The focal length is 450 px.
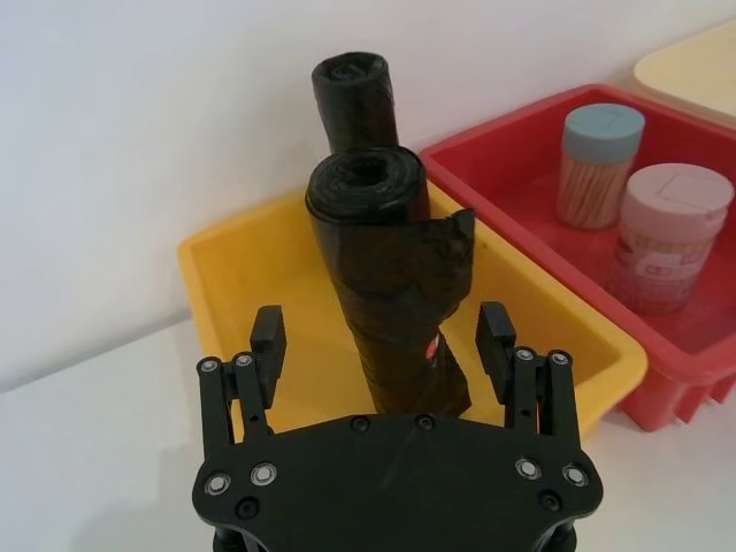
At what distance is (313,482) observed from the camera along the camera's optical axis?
0.101 m

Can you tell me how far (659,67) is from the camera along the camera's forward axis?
395 mm

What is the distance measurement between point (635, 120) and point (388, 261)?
255 millimetres

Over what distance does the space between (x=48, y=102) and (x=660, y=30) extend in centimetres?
48.3

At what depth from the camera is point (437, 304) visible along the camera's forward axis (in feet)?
0.558

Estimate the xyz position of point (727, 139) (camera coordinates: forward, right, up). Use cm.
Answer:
(29.8, 24.0, 9.1)

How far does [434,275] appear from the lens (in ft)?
0.523

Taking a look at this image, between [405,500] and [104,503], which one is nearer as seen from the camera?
[405,500]

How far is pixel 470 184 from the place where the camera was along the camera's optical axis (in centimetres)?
39.0

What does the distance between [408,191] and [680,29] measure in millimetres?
422

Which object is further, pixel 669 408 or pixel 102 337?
pixel 102 337

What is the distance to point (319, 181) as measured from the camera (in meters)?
0.163

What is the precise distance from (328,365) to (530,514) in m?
0.225

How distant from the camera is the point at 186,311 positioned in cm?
38.4

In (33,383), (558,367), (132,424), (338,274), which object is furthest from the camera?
(33,383)

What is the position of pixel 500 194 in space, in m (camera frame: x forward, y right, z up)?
(0.409, 0.121, 0.074)

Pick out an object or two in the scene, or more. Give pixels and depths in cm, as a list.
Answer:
- yellow bin [231,265]: 34.5 cm
- bag [386,277]: 15.9 cm
- plain roll [357,105]: 24.0 cm

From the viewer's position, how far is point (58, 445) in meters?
0.302
